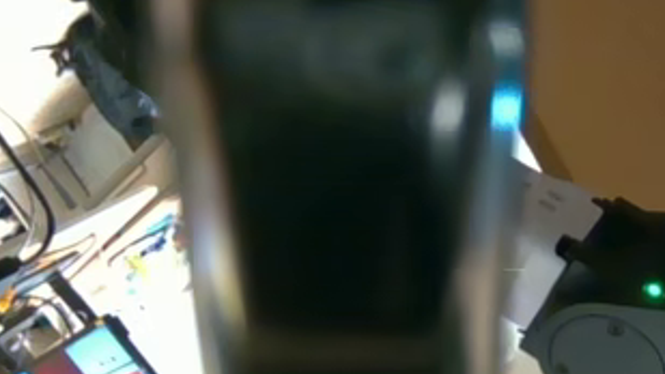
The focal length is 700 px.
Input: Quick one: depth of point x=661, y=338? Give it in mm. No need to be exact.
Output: Close to 260 millimetres.
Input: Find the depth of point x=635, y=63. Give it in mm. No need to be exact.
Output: Approximately 720 millimetres.
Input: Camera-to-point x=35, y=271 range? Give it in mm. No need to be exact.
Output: That's 1717 millimetres.
